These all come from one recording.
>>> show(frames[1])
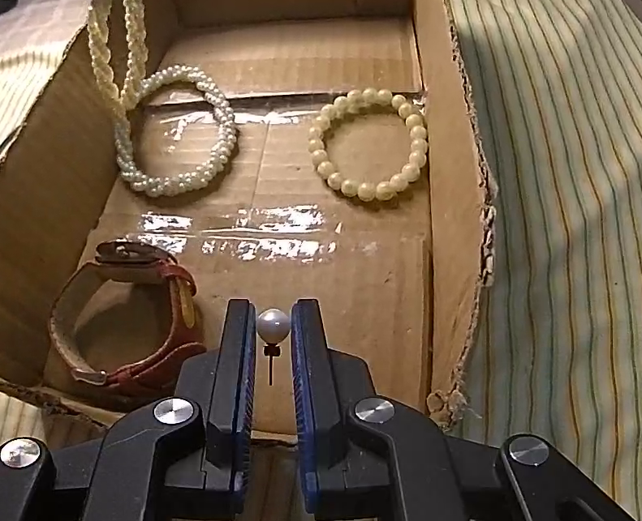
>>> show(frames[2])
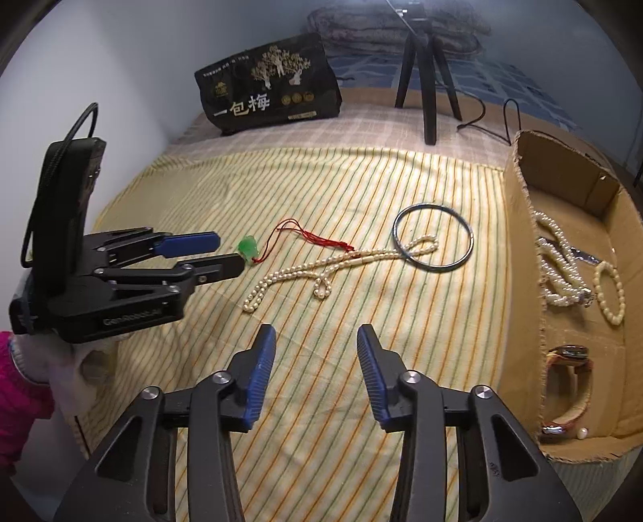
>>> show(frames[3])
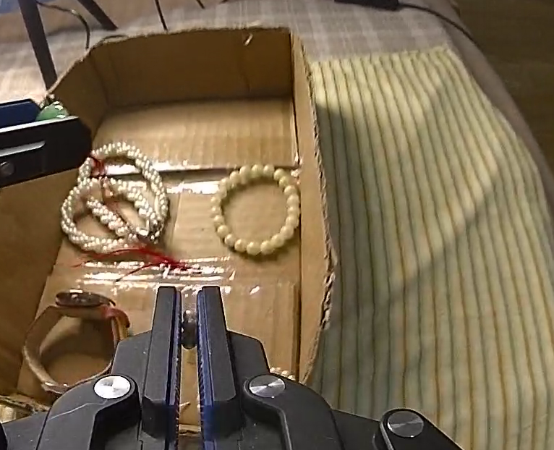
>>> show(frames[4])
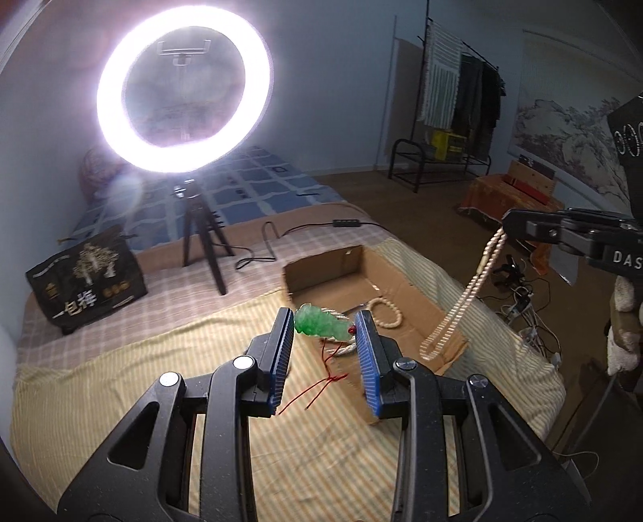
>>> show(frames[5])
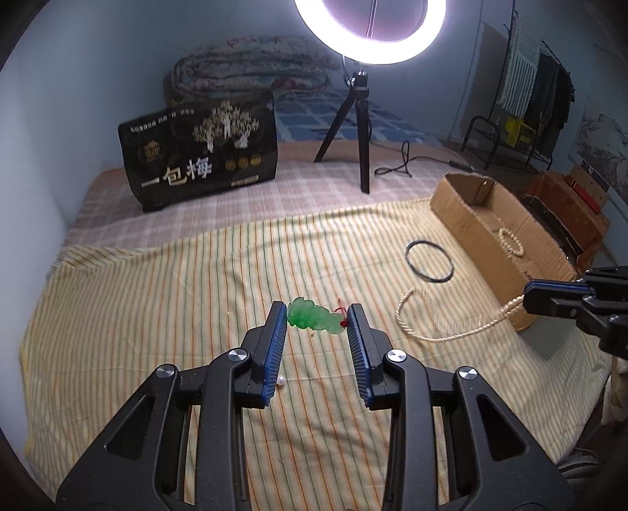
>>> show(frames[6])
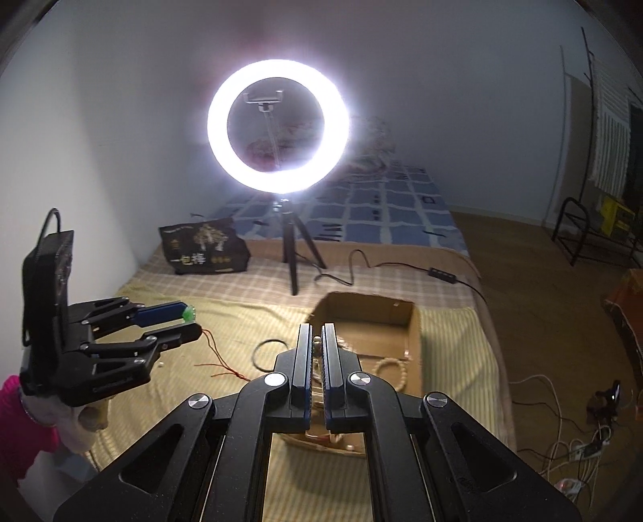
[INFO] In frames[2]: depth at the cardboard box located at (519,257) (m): 0.13
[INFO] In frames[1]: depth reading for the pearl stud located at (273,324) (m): 0.13
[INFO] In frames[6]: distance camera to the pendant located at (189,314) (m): 0.21
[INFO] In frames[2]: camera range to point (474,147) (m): 0.24
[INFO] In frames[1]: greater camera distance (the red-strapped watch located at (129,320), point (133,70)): point (133,70)
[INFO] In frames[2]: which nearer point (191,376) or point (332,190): point (191,376)
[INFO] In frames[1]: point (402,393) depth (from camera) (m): 0.17
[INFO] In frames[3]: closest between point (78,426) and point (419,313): point (78,426)
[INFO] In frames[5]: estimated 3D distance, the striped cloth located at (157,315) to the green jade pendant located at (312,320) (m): 0.18
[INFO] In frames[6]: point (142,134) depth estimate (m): 0.58
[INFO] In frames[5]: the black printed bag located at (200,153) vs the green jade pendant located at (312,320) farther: black printed bag
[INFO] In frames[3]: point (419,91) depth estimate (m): 0.33
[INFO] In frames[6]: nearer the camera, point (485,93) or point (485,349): point (485,349)
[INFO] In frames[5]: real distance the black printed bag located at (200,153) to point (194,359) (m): 0.27
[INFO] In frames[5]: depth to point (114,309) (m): 0.19
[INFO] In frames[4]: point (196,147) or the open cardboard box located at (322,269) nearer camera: point (196,147)
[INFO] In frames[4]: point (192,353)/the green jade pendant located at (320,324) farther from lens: point (192,353)
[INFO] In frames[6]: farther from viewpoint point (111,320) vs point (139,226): point (139,226)
